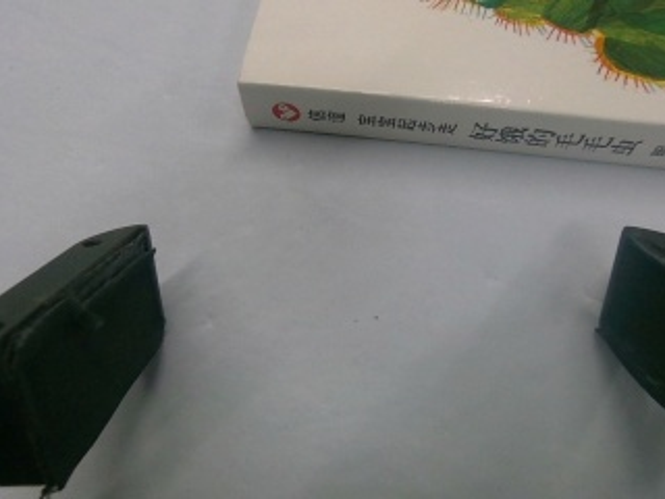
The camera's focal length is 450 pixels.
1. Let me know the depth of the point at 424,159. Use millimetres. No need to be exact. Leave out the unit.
110
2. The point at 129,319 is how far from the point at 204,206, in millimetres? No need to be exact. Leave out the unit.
38
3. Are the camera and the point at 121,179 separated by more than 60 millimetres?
yep
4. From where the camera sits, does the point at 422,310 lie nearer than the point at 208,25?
yep
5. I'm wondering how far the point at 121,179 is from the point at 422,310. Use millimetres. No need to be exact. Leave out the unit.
77
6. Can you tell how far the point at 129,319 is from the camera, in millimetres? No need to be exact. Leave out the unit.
74
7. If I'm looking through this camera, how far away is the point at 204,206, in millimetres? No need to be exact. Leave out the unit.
105
